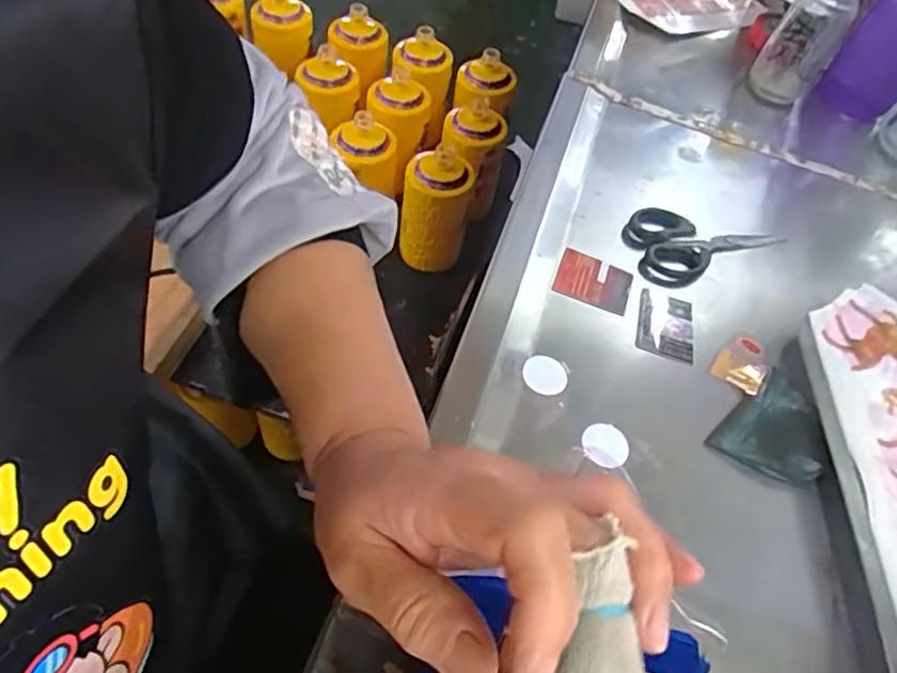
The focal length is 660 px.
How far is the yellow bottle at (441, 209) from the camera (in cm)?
86.9
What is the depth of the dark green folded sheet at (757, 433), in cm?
40.8
